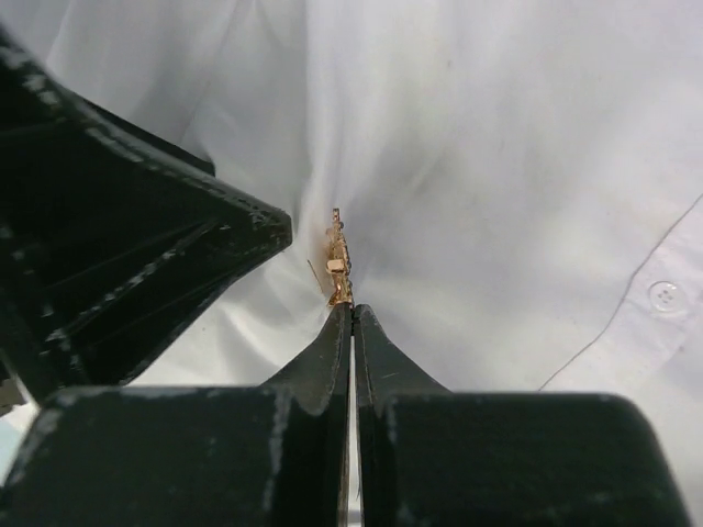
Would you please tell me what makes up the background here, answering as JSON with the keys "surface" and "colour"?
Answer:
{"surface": "fabric", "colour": "white"}
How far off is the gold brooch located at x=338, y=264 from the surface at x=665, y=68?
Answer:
144 mm.
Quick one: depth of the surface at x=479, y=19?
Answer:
160 mm.
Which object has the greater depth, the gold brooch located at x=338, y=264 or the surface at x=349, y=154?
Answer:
The surface at x=349, y=154.
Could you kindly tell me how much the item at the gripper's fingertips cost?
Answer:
I'm sorry, but its price can't be told from the photo.
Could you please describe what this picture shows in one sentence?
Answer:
A small gold-coloured ornament is seen edge-on at the tips of dark gripper fingers, in front of white fabric with a button, while another dark, worn-edged pointed shape reaches in from the left.
